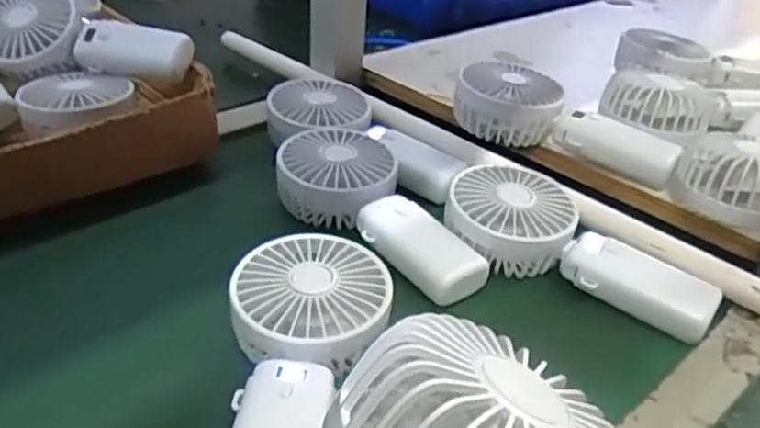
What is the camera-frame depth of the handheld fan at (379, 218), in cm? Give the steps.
Edge pixels: (280, 146), (488, 274)
Physical size across the line of sight: about 17.3 cm
Size in the image = sqrt((488 - 280)^2 + (274 - 146)^2) = 244 px
Focal length: about 710 px
Depth = focal length * physical size / size in the image = 710 * 17.3 / 244 = 50.3 cm
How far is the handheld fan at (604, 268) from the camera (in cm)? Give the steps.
Edge pixels: (447, 194), (723, 297)
Physical size across the line of sight: about 19.8 cm
Size in the image = sqrt((723 - 447)^2 + (297 - 194)^2) = 295 px
Depth = focal length * physical size / size in the image = 710 * 19.8 / 295 = 47.7 cm
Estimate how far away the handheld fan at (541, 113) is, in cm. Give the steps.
Edge pixels: (454, 89), (680, 152)
Physical size across the line of sight: about 18.8 cm
Size in the image = sqrt((680 - 454)^2 + (152 - 89)^2) = 235 px
Depth = focal length * physical size / size in the image = 710 * 18.8 / 235 = 56.8 cm
